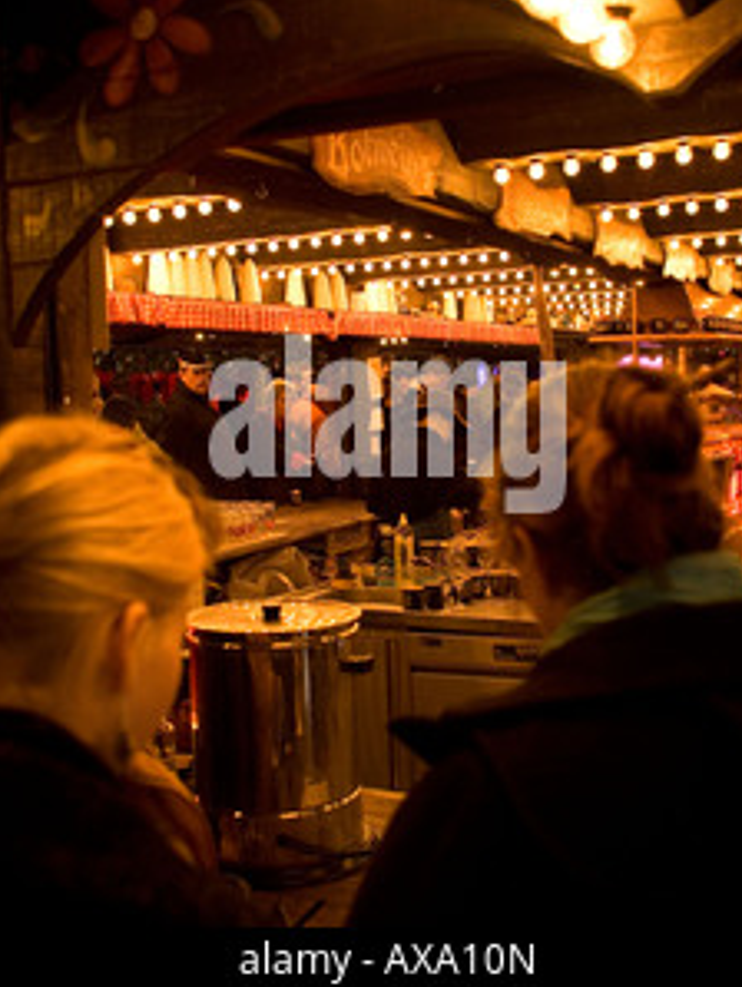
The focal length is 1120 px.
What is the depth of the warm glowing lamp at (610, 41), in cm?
325.6
